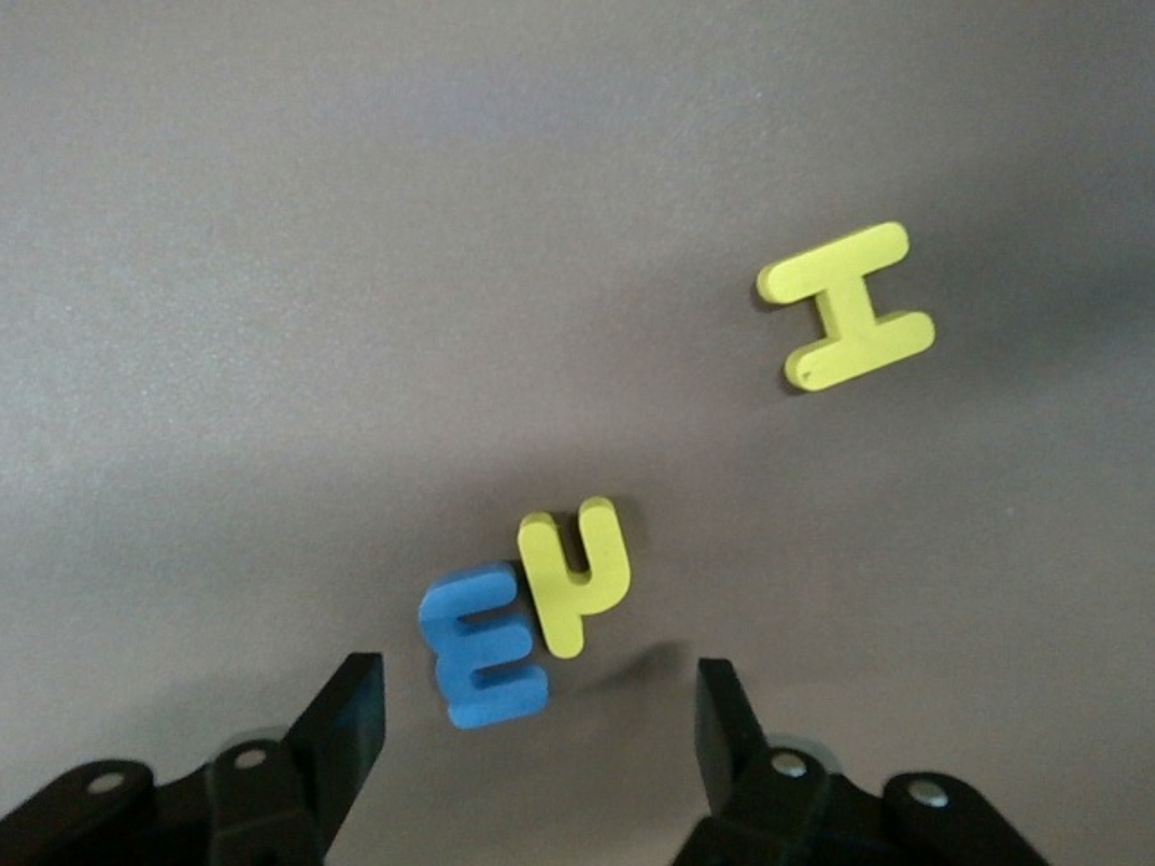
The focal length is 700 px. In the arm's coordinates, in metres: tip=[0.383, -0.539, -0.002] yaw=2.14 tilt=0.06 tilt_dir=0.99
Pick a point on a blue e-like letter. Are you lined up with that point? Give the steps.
Blue e-like letter: at (479, 644)
Going straight down, the gripper lands at: (539, 705)
Offset right in the picture: about -0.014 m
Offset up in the picture: about 0.016 m
Picture right, in the arm's axes = (cos(yaw), sin(yaw)) = (cos(2.14), sin(2.14)) = (-0.539, 0.842)
Picture up, in the arm's axes = (-sin(yaw), cos(yaw)) = (-0.842, -0.539)
Move = offset right * picture right + offset up * picture up = -0.014 * (-0.539, 0.842) + 0.016 * (-0.842, -0.539) = (-0.006, -0.020) m
Goal = tip + move = (0.383, -0.539) + (-0.006, -0.020) = (0.377, -0.559) m
Length of the move = sqrt((-0.006)^2 + (-0.020)^2) = 0.021 m
Lined up (within 0.02 m)? 0.021 >= 0.02, so no
